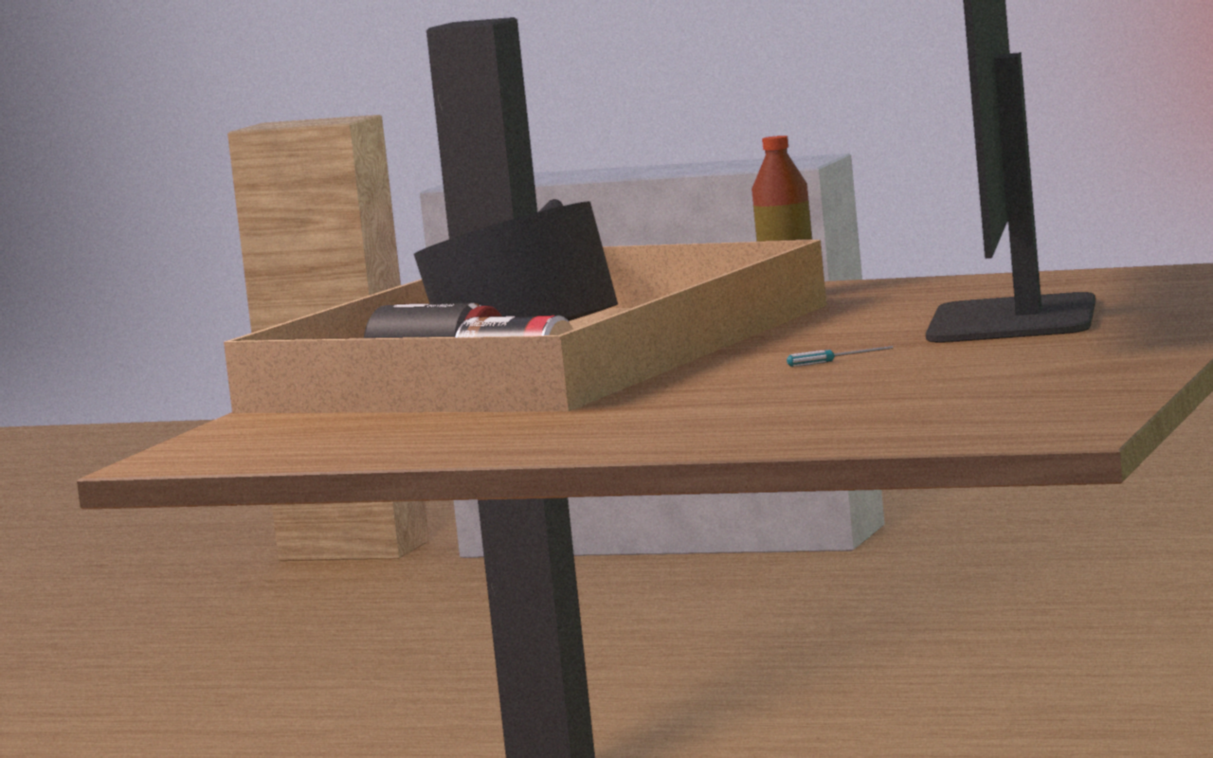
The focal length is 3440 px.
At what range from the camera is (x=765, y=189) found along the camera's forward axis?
154.36 inches

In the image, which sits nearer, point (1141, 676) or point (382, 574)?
point (1141, 676)

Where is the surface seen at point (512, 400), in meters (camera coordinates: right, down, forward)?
(-0.093, 0.021, 3.393)

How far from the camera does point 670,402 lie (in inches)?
132.24

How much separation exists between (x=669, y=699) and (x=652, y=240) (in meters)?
1.29

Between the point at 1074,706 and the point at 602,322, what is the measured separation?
228.2cm

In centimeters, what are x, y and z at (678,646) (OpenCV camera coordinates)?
(12.8, 47.8, 615.4)

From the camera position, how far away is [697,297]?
360.6 centimetres

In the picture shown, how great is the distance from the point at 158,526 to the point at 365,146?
118.3 centimetres

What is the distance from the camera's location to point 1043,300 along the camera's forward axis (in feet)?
12.10

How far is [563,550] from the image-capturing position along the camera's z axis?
5209mm

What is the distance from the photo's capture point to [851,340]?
11.868 feet

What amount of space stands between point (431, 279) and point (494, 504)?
1531 mm

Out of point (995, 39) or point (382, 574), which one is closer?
point (995, 39)

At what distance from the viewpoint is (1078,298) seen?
12.058 ft

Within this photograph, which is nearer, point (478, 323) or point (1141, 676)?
point (478, 323)

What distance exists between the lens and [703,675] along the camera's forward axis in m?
5.94
